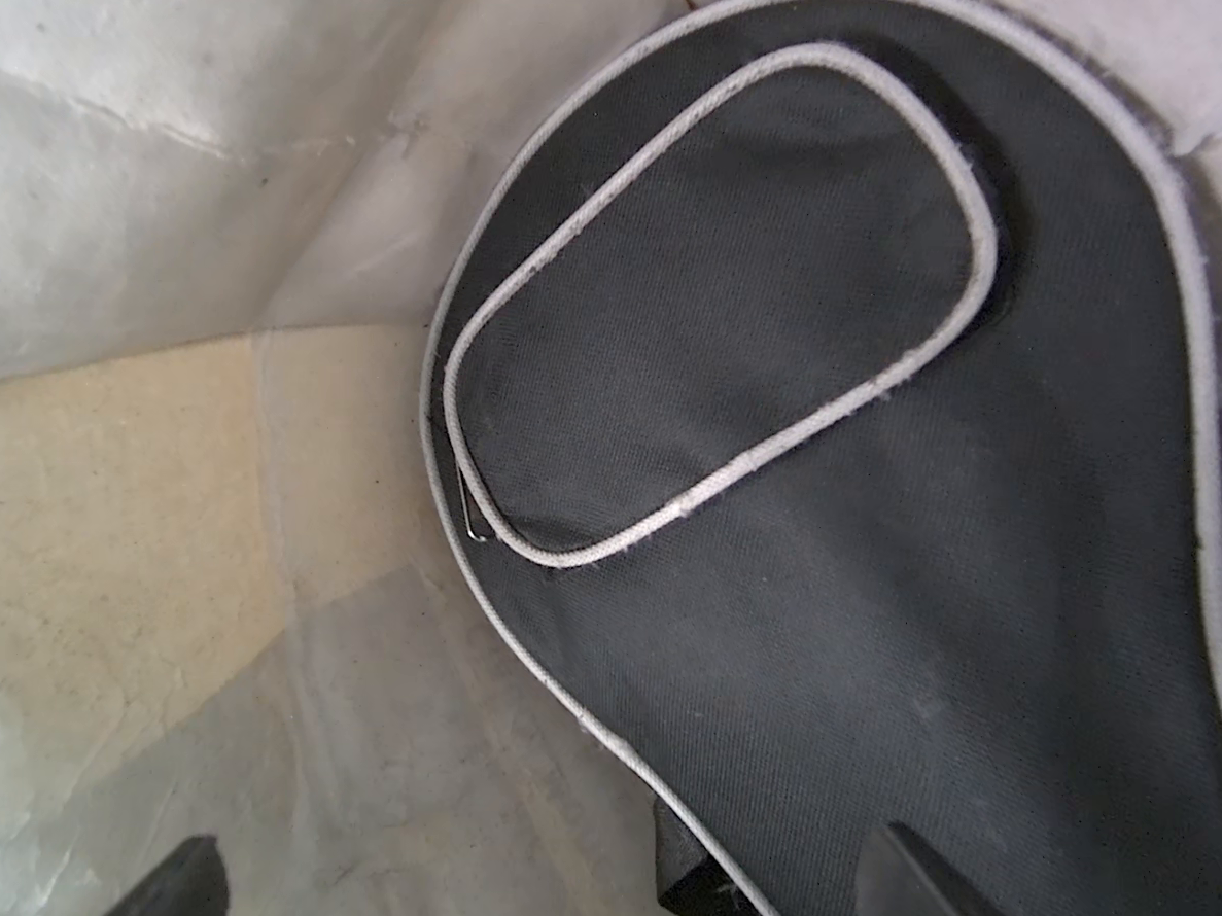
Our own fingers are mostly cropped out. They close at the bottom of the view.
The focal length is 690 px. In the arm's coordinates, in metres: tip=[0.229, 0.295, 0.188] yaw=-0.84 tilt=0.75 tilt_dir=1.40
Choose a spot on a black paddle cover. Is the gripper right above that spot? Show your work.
Black paddle cover: pixel (865, 439)
Spot straight below the gripper: (719, 733)
Error right in the picture ≈ 0.039 m
Error up in the picture ≈ 0.072 m
Picture right, in the arm's axes = (cos(yaw), sin(yaw)) = (cos(-0.84), sin(-0.84)) = (0.667, -0.745)
Picture up, in the arm's axes = (-sin(yaw), cos(yaw)) = (0.745, 0.667)
Move = error right × picture right + error up × picture up = 0.039 × (0.667, -0.745) + 0.072 × (0.745, 0.667) = (0.080, 0.019) m
Target = tip + move = (0.229, 0.295) + (0.080, 0.019) = (0.309, 0.314) m
Distance to move = √(0.080² + 0.019²) = 0.082 m
Lined up (within 0.02 m)? 0.082 ≥ 0.02, so no
